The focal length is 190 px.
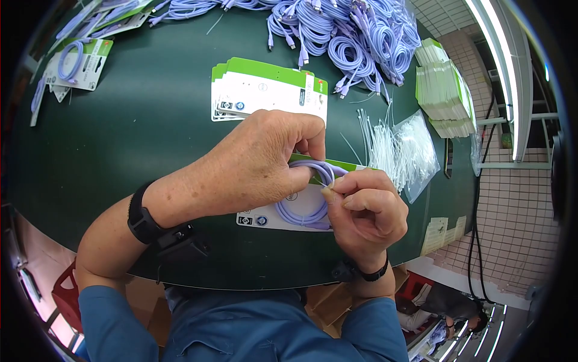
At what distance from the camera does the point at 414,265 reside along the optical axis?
46.45 inches

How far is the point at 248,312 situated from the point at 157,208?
9.68 inches

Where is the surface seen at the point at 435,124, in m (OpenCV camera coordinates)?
(0.526, -0.185, 0.456)

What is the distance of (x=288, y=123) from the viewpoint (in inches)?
5.57

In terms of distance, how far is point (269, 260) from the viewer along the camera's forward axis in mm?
283

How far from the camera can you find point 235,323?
21.7cm

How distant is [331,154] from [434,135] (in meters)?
0.480

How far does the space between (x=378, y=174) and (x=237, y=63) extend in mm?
263

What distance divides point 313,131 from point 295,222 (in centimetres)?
11.4

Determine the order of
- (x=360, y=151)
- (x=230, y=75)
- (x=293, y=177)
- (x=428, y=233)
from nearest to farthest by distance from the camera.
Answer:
1. (x=293, y=177)
2. (x=230, y=75)
3. (x=360, y=151)
4. (x=428, y=233)

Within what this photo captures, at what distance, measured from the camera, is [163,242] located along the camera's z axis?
15.4cm

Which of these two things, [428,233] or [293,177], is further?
[428,233]

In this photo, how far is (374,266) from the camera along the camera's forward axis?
216 millimetres

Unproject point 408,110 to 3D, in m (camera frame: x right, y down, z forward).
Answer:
(0.356, -0.193, 0.410)

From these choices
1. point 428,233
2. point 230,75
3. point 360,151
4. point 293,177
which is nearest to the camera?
point 293,177

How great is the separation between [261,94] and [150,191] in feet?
0.703

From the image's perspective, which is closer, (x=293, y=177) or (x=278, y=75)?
(x=293, y=177)

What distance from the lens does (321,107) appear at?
0.305 m

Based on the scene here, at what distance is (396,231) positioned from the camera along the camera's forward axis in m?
0.146

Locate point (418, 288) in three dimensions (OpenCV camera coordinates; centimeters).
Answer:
(143.0, 115.9, 130.4)

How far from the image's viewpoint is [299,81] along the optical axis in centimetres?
28.8

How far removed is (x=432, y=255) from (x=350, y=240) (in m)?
1.541

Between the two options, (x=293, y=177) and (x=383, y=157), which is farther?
(x=383, y=157)
